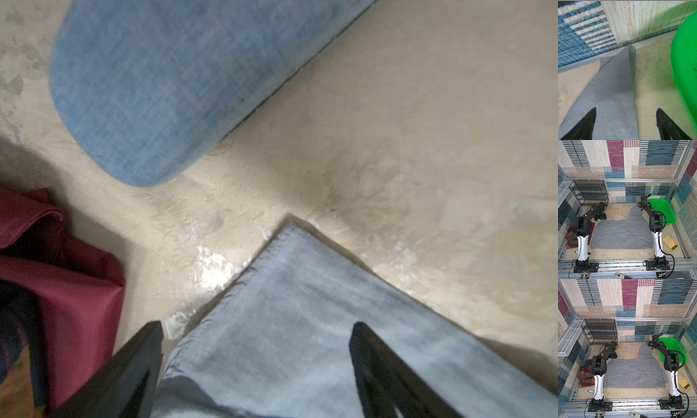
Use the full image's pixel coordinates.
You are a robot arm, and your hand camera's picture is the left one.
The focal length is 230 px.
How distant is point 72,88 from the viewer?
69 millimetres

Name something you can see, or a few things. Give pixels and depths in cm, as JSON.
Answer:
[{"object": "blue-grey oblong case", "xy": [169, 82], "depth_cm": 6.5}]

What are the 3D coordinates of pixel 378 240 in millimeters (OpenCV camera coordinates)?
(43, 13, 110)

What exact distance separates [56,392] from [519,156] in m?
0.25

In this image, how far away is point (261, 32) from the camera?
60 millimetres

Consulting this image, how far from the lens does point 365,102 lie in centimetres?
9.5

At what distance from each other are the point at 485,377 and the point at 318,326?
80 mm

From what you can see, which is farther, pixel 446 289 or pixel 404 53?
pixel 446 289

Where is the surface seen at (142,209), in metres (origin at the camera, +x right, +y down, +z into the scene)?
(-0.071, 0.000, 0.115)

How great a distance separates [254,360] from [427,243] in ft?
0.35

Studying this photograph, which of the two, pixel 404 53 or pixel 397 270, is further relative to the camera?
pixel 397 270

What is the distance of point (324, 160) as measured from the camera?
0.335 feet

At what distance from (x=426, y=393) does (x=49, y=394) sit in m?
0.19

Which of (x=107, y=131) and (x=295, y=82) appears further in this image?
(x=295, y=82)

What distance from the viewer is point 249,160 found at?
10.4cm

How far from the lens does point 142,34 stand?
0.06 metres

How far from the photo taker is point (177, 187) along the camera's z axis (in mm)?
110

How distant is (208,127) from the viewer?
72mm
